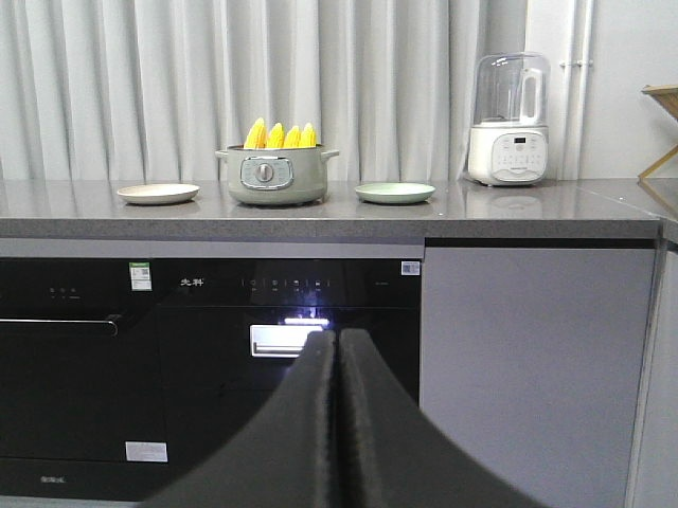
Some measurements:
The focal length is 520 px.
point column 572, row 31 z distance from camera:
5.0 feet
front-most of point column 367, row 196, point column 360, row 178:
point column 367, row 196
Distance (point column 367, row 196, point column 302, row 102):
1.8 feet
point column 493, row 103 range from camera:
5.0 feet
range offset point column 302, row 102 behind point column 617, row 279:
1.8 feet
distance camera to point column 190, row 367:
3.9 feet
